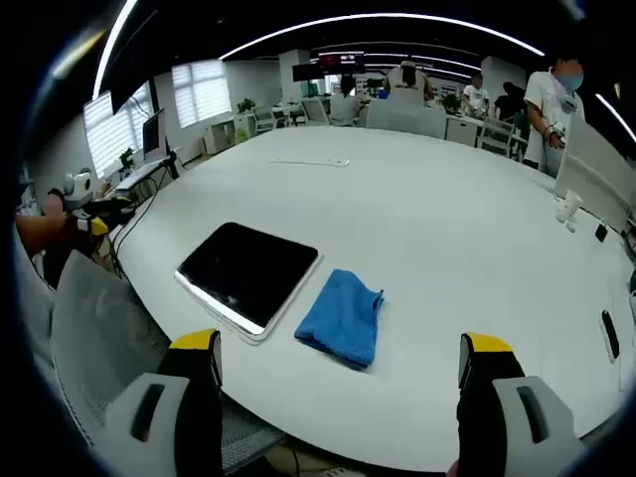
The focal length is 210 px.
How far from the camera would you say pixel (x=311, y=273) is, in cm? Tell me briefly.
In this image, the depth of pixel (x=311, y=273) is roughly 29.1 centimetres.
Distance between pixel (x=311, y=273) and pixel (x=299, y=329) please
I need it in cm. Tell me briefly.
Pixel (x=311, y=273) and pixel (x=299, y=329) sit about 9.2 centimetres from each other.
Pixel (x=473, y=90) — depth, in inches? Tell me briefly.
From the lens, pixel (x=473, y=90) is about 106.9 inches away.
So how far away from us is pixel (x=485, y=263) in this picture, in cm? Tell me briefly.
Pixel (x=485, y=263) is at a depth of 27.8 centimetres.
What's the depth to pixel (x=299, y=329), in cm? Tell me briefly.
Measured from the camera, pixel (x=299, y=329) is 21.5 centimetres away.
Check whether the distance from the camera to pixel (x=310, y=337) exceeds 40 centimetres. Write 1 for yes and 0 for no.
0
